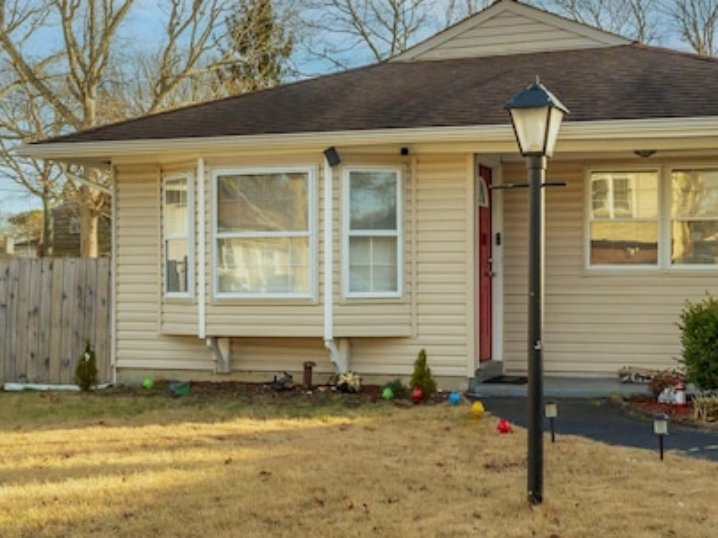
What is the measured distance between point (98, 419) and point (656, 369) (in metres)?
6.10

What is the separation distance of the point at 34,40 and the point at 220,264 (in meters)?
18.8

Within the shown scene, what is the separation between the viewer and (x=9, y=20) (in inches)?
1017

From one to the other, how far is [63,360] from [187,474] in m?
6.08

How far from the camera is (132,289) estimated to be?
37.8 ft

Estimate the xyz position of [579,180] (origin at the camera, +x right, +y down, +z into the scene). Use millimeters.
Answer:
(2621, -1046, 10718)

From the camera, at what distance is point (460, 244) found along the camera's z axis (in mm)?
10147

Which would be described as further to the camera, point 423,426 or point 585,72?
point 585,72

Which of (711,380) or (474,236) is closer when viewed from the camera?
(711,380)

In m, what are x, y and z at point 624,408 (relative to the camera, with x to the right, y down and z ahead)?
(2.64, 1.39, 9.00)

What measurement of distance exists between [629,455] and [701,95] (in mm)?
4616

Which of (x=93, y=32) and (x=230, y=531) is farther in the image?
(x=93, y=32)

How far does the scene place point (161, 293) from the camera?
11.2 m

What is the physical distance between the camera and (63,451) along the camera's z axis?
7418 mm

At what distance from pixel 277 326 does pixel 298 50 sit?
21759 mm

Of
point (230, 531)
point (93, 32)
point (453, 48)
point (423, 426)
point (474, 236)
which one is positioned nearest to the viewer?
point (230, 531)

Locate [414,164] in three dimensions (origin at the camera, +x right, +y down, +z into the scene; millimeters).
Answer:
(628, -1182, 10333)

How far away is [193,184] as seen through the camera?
10830mm

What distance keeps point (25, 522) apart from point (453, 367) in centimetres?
567

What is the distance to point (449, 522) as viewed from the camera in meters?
5.14

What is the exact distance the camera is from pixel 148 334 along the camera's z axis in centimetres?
1148

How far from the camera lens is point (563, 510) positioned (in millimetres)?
5285

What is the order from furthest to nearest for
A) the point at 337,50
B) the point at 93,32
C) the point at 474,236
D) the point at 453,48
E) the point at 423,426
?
the point at 337,50
the point at 93,32
the point at 453,48
the point at 474,236
the point at 423,426
